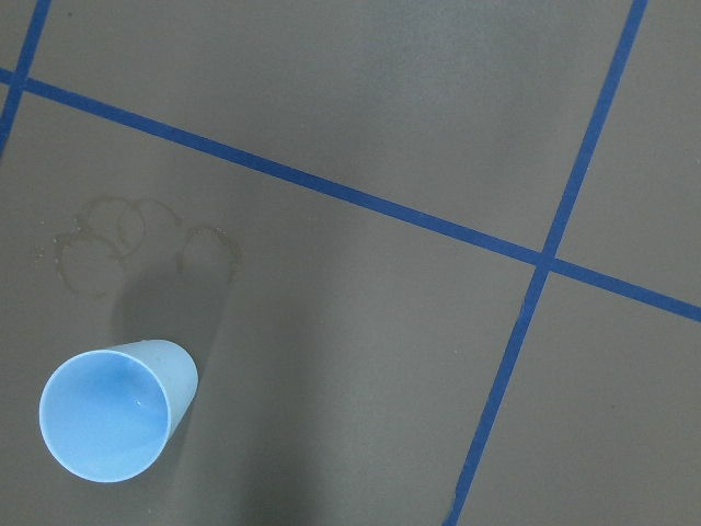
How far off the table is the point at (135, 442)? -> Relative to the table, the height of the point at (135, 442) is 40 millimetres.
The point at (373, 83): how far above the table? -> Relative to the table, the height of the point at (373, 83) is 0 millimetres.
